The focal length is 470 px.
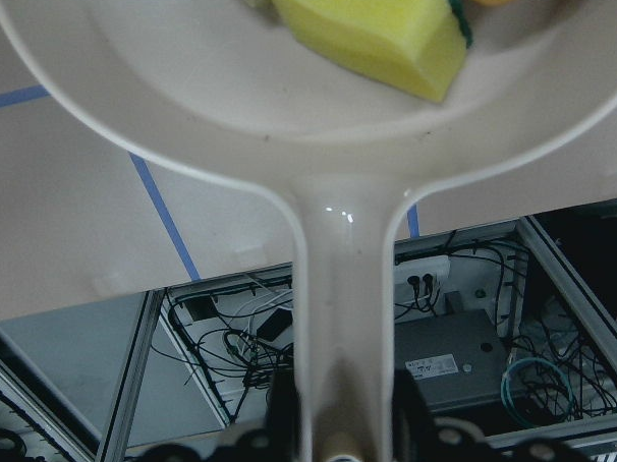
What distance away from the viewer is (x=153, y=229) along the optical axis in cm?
46.1

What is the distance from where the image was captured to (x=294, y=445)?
13.4cm

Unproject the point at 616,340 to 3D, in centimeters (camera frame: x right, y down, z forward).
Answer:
(65.7, 23.4, 100.6)

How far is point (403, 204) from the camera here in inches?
6.17

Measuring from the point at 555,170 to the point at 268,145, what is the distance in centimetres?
36.5

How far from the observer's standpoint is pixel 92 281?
49.1 cm

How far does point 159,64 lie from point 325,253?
0.369ft

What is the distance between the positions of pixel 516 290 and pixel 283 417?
1.565 metres

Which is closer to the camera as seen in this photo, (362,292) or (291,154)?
(362,292)

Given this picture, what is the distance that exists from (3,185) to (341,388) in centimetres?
40.2

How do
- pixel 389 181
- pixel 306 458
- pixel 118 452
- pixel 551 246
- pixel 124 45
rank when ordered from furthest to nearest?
pixel 551 246 → pixel 118 452 → pixel 124 45 → pixel 389 181 → pixel 306 458

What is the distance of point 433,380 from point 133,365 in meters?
0.782

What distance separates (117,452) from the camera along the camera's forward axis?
3.324 feet

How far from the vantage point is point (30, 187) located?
0.421 meters

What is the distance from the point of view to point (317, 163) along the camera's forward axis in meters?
0.190

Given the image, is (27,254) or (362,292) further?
(27,254)

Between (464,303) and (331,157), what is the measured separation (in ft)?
4.815

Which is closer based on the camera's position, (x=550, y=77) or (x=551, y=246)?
(x=550, y=77)

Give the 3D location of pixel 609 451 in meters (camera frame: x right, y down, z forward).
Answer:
(0.527, 0.386, 0.824)

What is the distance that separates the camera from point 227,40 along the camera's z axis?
198 millimetres

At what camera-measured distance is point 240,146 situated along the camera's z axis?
0.193 metres

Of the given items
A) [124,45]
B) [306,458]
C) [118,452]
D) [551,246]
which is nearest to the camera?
[306,458]

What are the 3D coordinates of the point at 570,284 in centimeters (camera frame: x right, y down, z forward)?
(63.4, 12.9, 114.3)
